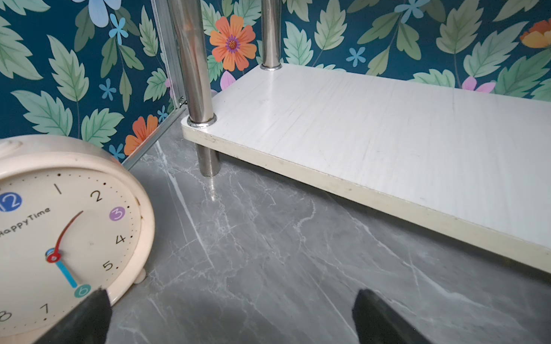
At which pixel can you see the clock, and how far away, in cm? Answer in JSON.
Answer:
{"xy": [18, 245], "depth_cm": 11.7}

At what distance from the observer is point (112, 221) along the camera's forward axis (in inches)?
6.12

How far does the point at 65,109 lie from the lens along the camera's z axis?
10.49 inches

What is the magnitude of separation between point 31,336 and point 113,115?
0.29 m

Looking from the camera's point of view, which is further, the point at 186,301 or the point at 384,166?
the point at 384,166

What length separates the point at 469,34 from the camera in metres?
0.38

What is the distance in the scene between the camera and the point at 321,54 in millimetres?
423

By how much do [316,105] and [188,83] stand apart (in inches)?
5.38

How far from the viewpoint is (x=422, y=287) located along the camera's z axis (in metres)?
0.21

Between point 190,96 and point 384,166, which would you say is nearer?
point 384,166

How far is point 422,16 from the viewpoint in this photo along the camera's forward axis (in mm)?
377

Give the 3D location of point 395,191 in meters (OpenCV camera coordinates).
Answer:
(0.079, 0.012, 0.187)

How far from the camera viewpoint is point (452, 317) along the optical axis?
19.5 cm

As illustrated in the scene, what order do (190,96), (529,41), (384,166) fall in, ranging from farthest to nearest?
(529,41), (190,96), (384,166)

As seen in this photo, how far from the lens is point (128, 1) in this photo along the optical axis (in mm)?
336

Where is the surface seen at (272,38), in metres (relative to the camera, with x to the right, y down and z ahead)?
(-0.006, -0.167, 0.332)

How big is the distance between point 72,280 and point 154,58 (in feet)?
1.25

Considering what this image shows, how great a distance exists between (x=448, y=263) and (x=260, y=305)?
0.15 m
